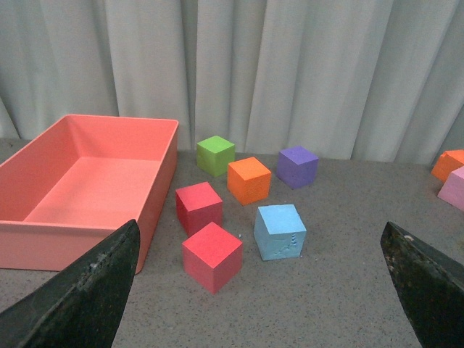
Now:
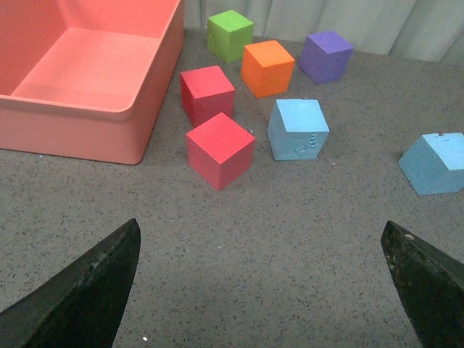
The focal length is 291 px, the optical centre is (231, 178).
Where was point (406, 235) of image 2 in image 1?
on the gripper
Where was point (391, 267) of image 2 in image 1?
on the gripper
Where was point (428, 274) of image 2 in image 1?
on the gripper
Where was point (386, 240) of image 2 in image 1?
on the gripper
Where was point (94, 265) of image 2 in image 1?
on the gripper
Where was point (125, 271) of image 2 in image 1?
on the gripper
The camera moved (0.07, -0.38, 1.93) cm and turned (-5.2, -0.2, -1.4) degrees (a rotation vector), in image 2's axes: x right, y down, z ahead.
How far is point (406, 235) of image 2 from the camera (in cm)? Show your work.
Match in image 1: it moves with the camera, so can't triangulate
Depth by eye ≈ 8.9 cm
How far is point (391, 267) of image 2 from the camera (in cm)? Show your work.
Match in image 1: it moves with the camera, so can't triangulate
Depth by eye ≈ 9.4 cm
